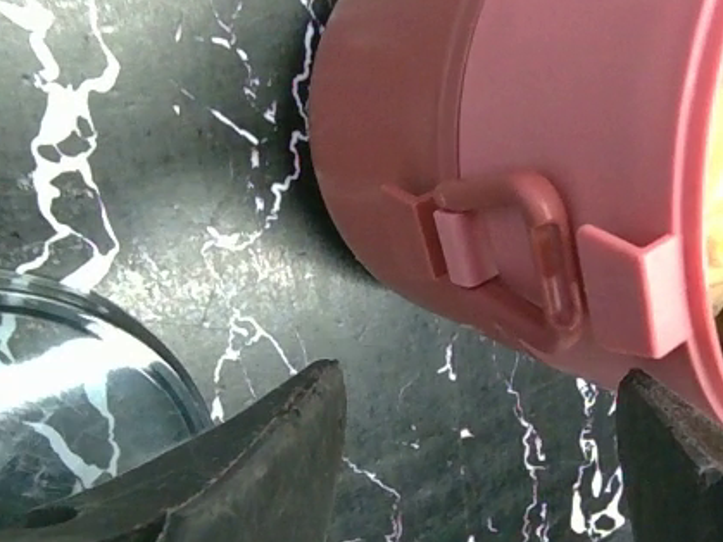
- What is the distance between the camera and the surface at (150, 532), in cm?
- It's roughly 7.0 centimeters from the lens.
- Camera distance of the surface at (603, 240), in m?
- Approximately 0.121 meters.
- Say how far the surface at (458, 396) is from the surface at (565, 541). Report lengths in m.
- Looks like 0.118 meters.
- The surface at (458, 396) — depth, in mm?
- I'd estimate 313 millimeters.
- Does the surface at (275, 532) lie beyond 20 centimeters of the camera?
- No
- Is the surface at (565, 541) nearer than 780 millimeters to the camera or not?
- Yes
